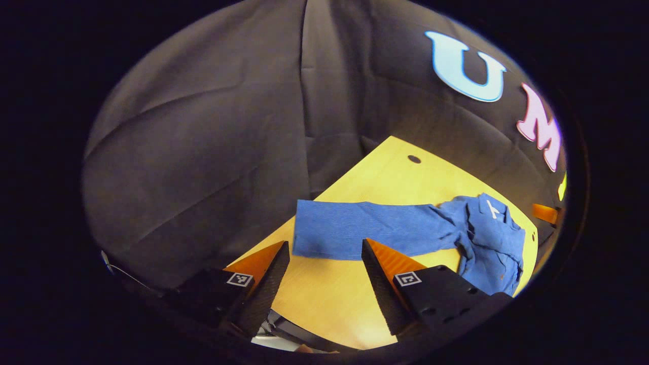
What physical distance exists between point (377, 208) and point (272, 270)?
274mm

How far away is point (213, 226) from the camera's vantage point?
49.5cm

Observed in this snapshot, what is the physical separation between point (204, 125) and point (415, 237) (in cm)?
59.7

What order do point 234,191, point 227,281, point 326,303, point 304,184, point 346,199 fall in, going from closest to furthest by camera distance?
point 227,281
point 326,303
point 346,199
point 234,191
point 304,184

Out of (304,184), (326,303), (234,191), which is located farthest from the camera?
(304,184)

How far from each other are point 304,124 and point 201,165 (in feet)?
1.305

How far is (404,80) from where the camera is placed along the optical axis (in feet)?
1.323

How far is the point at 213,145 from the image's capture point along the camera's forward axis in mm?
379

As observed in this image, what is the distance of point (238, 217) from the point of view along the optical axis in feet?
1.847

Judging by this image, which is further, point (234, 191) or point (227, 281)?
point (234, 191)

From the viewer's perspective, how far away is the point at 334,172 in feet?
2.610

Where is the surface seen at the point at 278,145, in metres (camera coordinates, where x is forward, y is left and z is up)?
(0.538, 0.164, 0.168)

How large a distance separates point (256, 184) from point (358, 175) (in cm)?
36.9

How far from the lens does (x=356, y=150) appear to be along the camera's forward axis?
2.462 feet

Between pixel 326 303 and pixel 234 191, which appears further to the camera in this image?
pixel 234 191

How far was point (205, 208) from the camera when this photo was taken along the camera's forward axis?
0.446 m

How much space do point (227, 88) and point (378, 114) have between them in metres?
0.551

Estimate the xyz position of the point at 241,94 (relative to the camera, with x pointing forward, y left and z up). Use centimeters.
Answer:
(34.8, 24.0, 30.2)

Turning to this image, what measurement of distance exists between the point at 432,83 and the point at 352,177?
47.8 centimetres

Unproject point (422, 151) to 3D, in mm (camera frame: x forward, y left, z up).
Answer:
(551, -392, 163)

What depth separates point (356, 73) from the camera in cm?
47.6

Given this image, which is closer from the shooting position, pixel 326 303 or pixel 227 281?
pixel 227 281

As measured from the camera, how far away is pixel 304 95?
0.489 m
